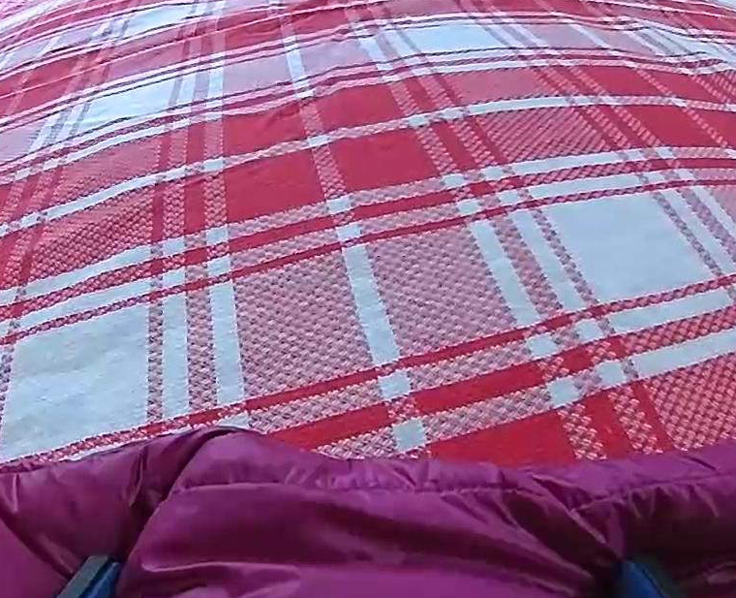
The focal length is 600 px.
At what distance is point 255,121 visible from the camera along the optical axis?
8.83 inches

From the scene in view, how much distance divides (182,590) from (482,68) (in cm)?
24.0

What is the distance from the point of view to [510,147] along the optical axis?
0.655ft

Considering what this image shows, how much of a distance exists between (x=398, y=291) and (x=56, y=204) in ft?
0.443

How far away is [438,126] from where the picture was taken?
21.2cm

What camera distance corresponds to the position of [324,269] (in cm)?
16.0

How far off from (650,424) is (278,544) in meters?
0.084

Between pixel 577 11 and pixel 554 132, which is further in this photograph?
pixel 577 11

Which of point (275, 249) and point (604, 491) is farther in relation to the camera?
point (275, 249)

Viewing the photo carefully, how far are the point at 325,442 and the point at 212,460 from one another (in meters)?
0.029

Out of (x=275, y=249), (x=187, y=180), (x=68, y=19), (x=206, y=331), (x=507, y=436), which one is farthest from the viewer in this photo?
(x=68, y=19)

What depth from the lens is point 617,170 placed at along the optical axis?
0.620 feet

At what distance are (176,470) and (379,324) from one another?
63 millimetres

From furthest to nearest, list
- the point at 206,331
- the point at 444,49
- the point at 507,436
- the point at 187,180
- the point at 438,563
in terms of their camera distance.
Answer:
the point at 444,49 → the point at 187,180 → the point at 206,331 → the point at 507,436 → the point at 438,563

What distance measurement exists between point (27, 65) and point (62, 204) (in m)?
0.219

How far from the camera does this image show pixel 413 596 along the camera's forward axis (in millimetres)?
84

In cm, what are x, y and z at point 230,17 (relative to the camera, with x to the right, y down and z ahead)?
(-8.5, -18.0, 34.2)

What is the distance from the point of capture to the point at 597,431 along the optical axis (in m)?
0.119

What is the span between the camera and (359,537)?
0.295ft

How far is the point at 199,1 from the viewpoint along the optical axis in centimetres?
38.7

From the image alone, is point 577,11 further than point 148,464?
Yes

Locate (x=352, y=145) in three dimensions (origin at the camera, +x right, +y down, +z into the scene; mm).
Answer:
(-5, -54, 205)

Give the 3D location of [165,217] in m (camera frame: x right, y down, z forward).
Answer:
(-0.065, -0.027, 0.183)
